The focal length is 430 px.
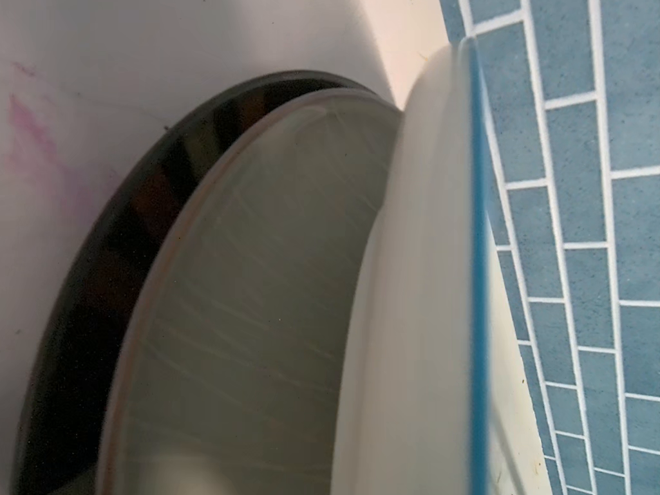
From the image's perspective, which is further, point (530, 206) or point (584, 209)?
point (530, 206)

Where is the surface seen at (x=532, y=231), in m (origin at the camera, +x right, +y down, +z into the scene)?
(0.190, -0.013, 0.388)

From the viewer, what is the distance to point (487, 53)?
0.325 meters

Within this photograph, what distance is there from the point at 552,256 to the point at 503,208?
2.56 inches

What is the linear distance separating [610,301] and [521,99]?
0.203 meters

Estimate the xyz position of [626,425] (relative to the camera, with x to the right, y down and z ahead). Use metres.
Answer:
(0.344, 0.193, 0.463)

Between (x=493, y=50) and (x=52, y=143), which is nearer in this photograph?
(x=52, y=143)

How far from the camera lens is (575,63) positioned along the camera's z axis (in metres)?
0.297

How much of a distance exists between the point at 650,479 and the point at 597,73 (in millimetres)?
481

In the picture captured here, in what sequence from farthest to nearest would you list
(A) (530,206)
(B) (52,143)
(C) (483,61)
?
1. (A) (530,206)
2. (C) (483,61)
3. (B) (52,143)

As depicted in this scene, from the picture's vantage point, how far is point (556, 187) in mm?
354

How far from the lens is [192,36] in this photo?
142 mm

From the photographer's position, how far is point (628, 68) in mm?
282

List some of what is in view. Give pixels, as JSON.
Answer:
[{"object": "grey plate", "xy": [250, 345]}]

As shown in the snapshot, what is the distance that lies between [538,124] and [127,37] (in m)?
0.304

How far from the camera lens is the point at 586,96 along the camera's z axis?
304mm

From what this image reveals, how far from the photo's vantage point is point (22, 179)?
105mm

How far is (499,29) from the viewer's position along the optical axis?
312 mm
